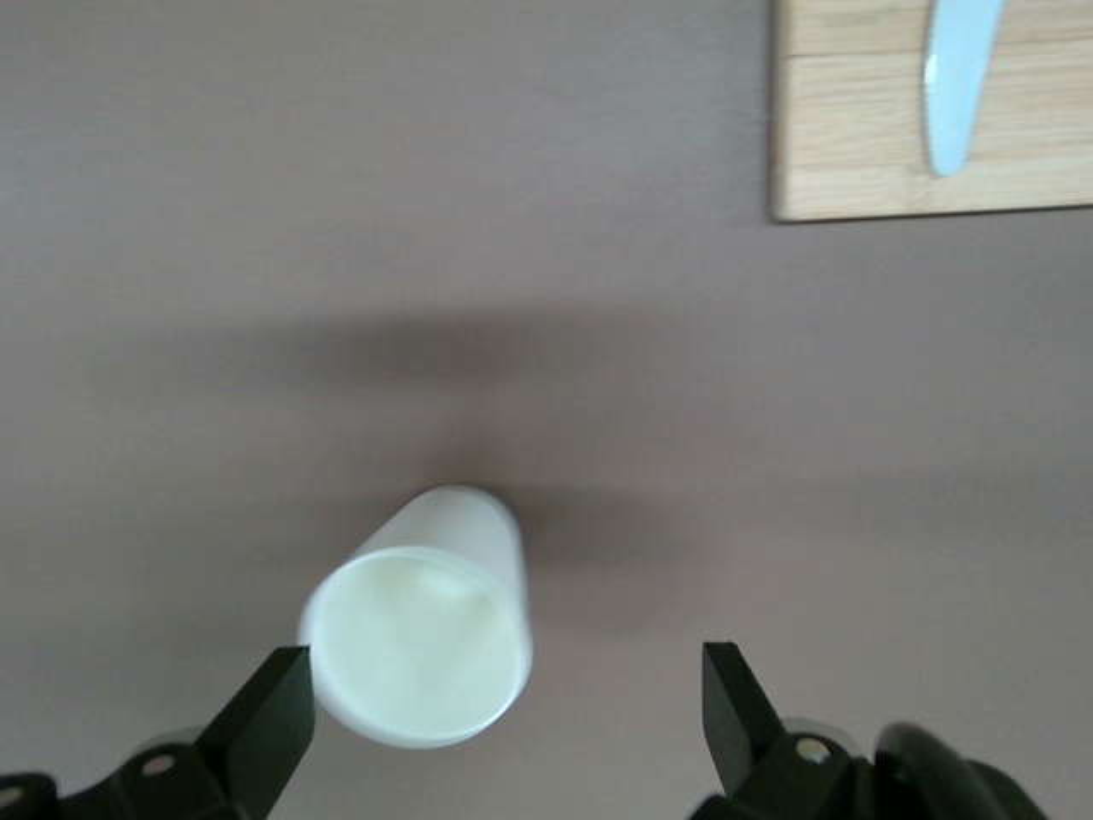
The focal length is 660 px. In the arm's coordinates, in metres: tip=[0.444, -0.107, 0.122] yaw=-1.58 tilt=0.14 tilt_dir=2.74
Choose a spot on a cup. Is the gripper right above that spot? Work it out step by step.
Cup: at (415, 631)
Going straight down, the gripper lands at: (538, 475)
Gap right in the image ≈ -0.044 m
Gap up in the image ≈ -0.042 m
Image right, in the arm's axes = (cos(yaw), sin(yaw)) = (cos(-1.58), sin(-1.58)) = (-0.009, -1.000)
Image up, in the arm's axes = (-sin(yaw), cos(yaw)) = (1.000, -0.009)
Move = gap right × image right + gap up × image up = -0.044 × (-0.009, -1.000) + (-0.042) × (1.000, -0.009) = (-0.042, 0.044) m
New position = tip + move = (0.444, -0.107) + (-0.042, 0.044) = (0.402, -0.063) m
Length of the move = √((-0.042)² + 0.044²) = 0.061 m
Lined up (within 0.02 m)? 0.061 ≥ 0.02, so no
